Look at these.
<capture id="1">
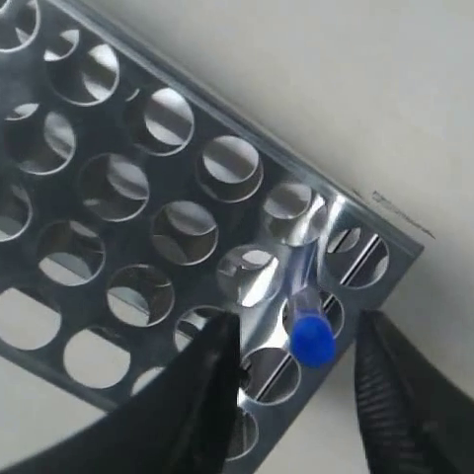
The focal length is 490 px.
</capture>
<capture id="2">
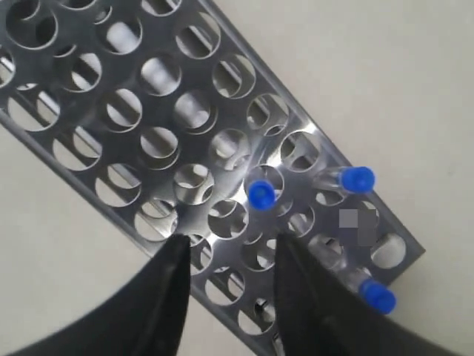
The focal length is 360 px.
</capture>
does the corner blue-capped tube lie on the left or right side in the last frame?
right
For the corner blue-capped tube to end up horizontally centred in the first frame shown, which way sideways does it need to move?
left
